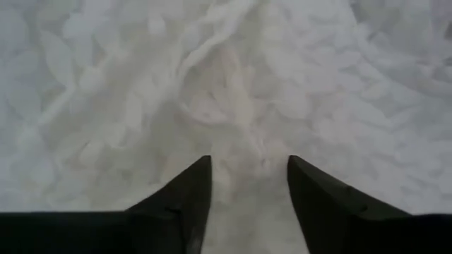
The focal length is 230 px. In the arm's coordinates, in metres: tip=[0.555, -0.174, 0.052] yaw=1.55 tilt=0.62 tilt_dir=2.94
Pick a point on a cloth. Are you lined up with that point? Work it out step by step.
Cloth: pixel (246, 106)
Going straight down, the gripper lands at: (242, 169)
Offset right in the picture ≈ 0.003 m
Offset up in the picture ≈ 0.037 m
Picture right, in the arm's axes = (cos(yaw), sin(yaw)) = (cos(1.55), sin(1.55)) = (0.021, 1.000)
Picture up, in the arm's axes = (-sin(yaw), cos(yaw)) = (-1.000, 0.021)
Move = offset right · picture right + offset up · picture up = 0.003 · (0.021, 1.000) + 0.037 · (-1.000, 0.021) = (-0.037, 0.004) m
New position = tip + move = (0.555, -0.174) + (-0.037, 0.004) = (0.518, -0.170) m
Length of the move = √((-0.037)² + 0.004²) = 0.037 m
Lined up (within 0.02 m)? 0.037 ≥ 0.02, so no
